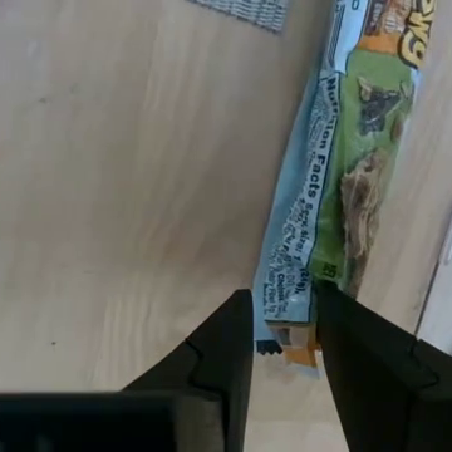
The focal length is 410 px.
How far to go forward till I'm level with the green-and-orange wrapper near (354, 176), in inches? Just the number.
0.3
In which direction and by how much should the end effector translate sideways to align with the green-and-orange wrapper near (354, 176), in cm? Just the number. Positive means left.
-1.8
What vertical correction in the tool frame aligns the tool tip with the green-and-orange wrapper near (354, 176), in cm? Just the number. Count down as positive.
-3.2
